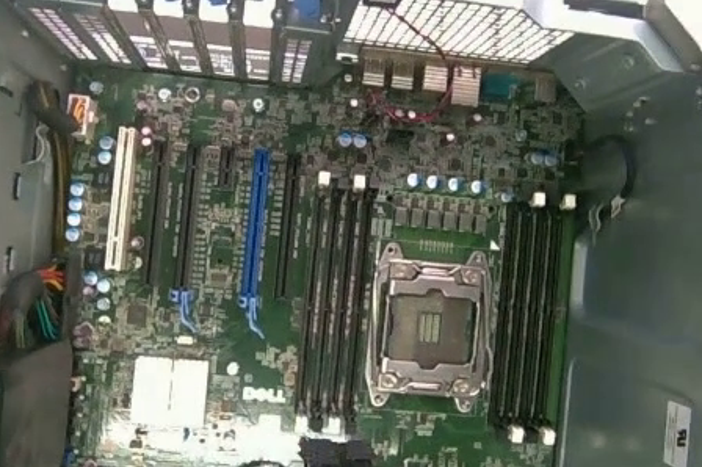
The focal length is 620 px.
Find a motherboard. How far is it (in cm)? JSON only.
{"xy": [287, 249], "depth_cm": 38.6}
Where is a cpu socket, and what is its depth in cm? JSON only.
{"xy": [430, 347], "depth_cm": 39.0}
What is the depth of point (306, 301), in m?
0.385
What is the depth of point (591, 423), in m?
0.365
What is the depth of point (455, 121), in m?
0.396
